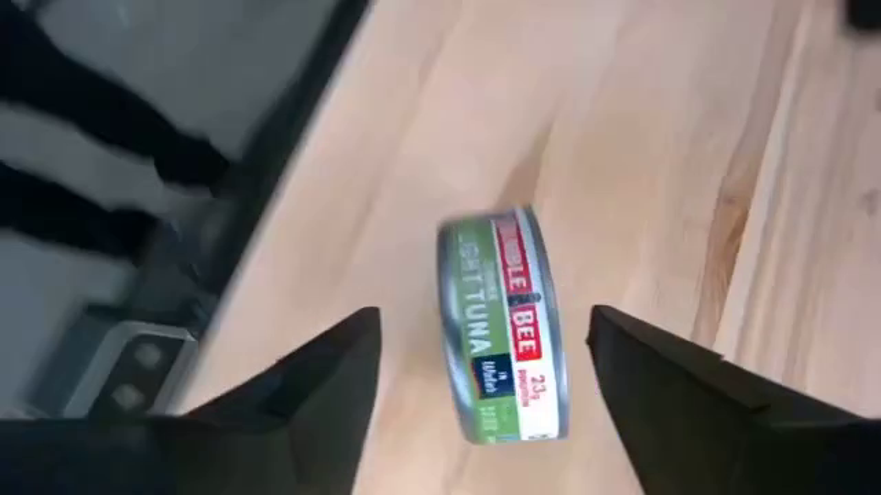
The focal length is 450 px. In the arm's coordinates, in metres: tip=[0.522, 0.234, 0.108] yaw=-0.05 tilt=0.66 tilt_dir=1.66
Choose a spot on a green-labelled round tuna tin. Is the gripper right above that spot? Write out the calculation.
Green-labelled round tuna tin: pixel (503, 326)
Where the gripper would land: (491, 333)
Offset right in the picture ≈ 0.003 m
Offset up in the picture ≈ 0.002 m
Picture right, in the arm's axes = (cos(yaw), sin(yaw)) = (cos(-0.05), sin(-0.05)) = (0.999, -0.050)
Picture up, in the arm's axes = (-sin(yaw), cos(yaw)) = (0.050, 0.999)
Move = offset right * picture right + offset up * picture up = 0.003 * (0.999, -0.050) + 0.002 * (0.050, 0.999) = (0.003, 0.002) m
Target = tip + move = (0.522, 0.234) + (0.003, 0.002) = (0.525, 0.236) m
Length of the move = sqrt(0.003^2 + 0.002^2) = 0.004 m
Lined up (within 0.02 m)? 0.004 < 0.02, so yes
